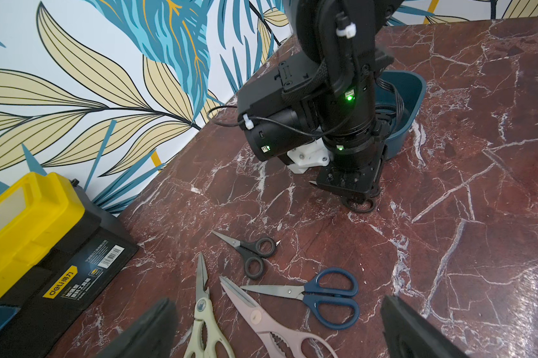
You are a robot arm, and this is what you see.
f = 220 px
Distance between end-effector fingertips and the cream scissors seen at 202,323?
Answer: Roughly 28.0 centimeters.
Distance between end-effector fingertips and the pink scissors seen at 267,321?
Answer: Roughly 22.5 centimeters.
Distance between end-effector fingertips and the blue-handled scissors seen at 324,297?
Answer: Roughly 20.8 centimeters.
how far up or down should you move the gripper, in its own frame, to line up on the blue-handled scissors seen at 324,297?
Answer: Down: 15.9 centimeters.
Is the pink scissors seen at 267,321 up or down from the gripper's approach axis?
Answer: Down.
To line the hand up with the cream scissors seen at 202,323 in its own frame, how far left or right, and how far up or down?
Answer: Left: 11.0 centimeters, down: 22.3 centimeters.
